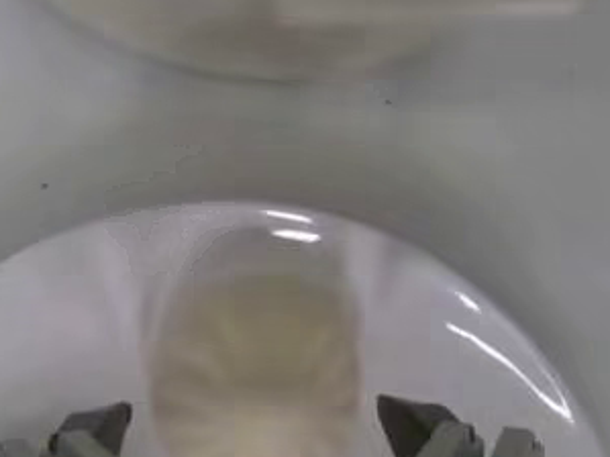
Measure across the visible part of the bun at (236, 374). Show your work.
True size ≈ 8.3 cm
Endpoints: (151, 374), (358, 374)
Size in the image = 358 − 151 = 207 px
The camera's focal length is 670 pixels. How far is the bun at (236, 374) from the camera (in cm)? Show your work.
Depth = focal length × true size / size in the image = 670 × 8.3 / 207 = 26.9 cm
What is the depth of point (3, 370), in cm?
24.9
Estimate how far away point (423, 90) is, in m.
0.313
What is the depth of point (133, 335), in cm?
26.1
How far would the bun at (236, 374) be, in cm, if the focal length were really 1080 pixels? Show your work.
Depth = focal length × true size / size in the image = 1080 × 8.3 / 207 = 43.3 cm
